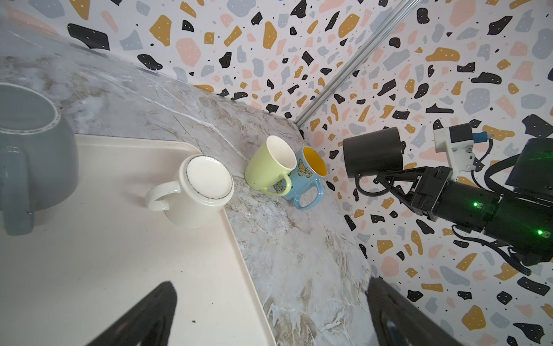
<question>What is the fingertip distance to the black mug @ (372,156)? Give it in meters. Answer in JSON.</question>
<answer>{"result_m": 0.329}</answer>
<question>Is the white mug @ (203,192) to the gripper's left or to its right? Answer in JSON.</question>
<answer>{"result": "left"}</answer>
